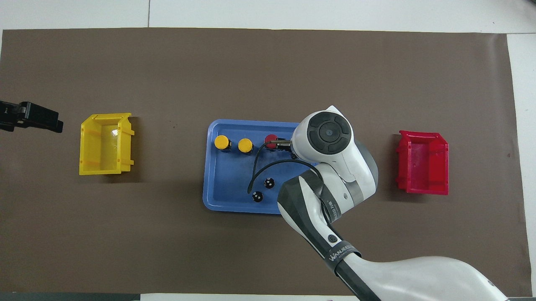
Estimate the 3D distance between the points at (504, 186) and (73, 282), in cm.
127.5
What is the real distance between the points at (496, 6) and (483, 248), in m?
0.756
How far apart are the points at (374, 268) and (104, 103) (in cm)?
86.5
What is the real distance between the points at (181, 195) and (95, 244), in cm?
27.2
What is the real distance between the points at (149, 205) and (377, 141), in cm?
69.8
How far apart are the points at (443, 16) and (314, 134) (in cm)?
78.5
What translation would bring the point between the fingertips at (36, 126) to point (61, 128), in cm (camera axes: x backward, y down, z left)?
1.3, 0.4, -5.6
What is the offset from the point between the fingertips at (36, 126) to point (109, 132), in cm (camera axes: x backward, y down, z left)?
-32.4, -1.1, 4.6
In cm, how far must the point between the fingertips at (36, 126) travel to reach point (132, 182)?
34.5
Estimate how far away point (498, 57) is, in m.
0.886
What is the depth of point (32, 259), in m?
0.817
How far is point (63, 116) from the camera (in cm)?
87.4
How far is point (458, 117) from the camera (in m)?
0.876
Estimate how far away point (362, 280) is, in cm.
38.1
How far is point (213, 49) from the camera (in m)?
0.890
